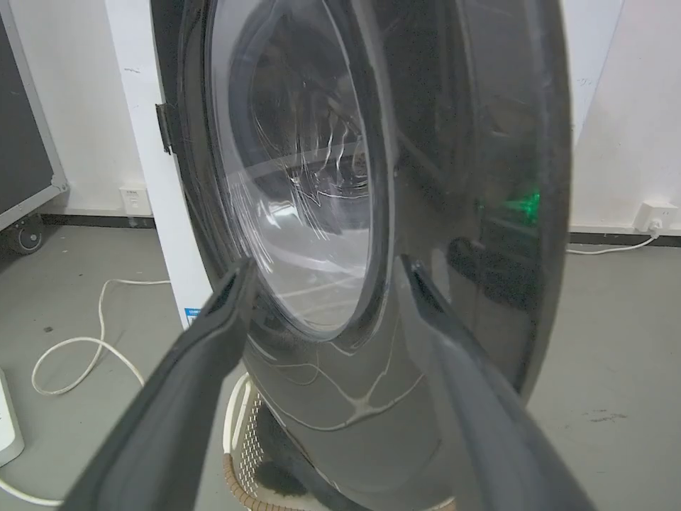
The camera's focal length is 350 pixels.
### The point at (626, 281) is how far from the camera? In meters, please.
0.989 m.

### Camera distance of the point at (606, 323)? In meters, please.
0.839 m.

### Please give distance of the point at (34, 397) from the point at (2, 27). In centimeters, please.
94.3 cm.

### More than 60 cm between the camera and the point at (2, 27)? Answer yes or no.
Yes.

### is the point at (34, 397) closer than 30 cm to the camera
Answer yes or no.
No.

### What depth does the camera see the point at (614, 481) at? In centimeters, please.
53.5 cm.

